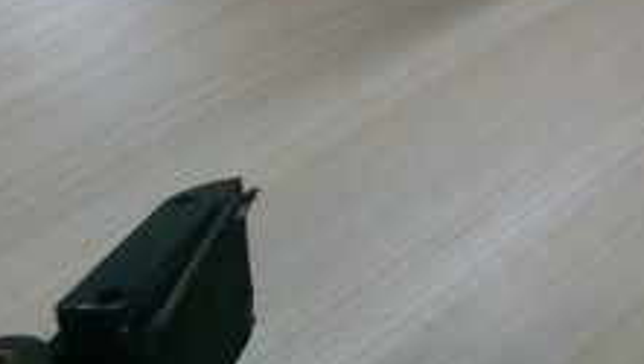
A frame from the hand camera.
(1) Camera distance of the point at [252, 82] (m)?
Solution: Approx. 0.180 meters.
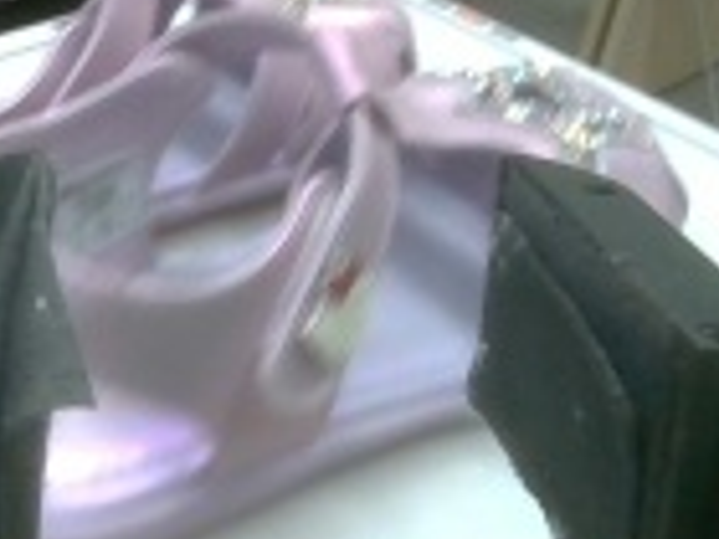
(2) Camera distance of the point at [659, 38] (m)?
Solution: Approx. 1.967 meters.
